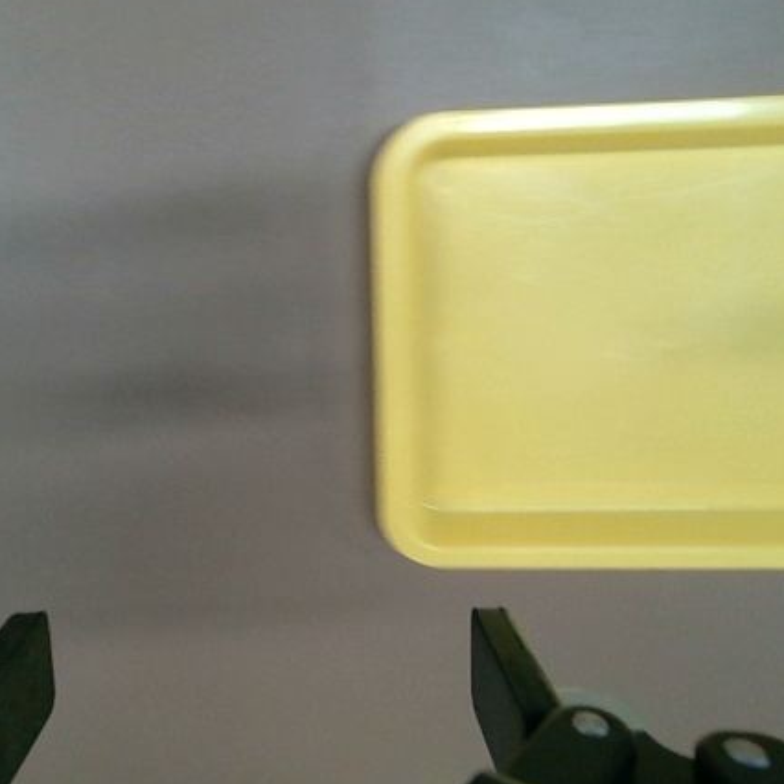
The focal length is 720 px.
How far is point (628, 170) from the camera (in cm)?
38.1
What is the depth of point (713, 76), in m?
0.363
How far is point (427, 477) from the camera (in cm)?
44.5
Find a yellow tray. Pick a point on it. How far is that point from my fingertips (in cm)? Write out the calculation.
Where the fingertips would meet: at (263, 623), depth ≈ 16.4 cm
Yellow tray: at (634, 300), depth ≈ 40.2 cm
Forward = object depth − fingertip depth = 40.2 − 16.4 = 23.8 cm
Right of the fingertips ≈ 19.4 cm
Down from the fingertips ≈ -9.5 cm
Distance = √(forward² + right² + down²) = √(23.8² + 19.4² + (-9.5)²) = 32.1 cm
